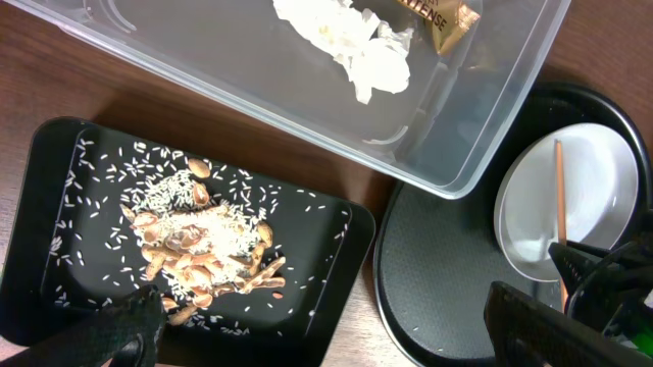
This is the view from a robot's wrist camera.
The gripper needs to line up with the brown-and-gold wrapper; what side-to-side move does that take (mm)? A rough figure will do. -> 105 millimetres right
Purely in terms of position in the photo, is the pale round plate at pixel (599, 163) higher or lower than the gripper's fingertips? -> Higher
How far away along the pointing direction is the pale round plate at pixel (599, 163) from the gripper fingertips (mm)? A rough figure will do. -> 286 millimetres
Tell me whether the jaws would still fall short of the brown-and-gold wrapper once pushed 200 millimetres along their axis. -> Yes
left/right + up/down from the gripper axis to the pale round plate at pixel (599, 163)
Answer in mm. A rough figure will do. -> 320 millimetres right / 76 millimetres down
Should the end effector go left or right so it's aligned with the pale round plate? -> Right
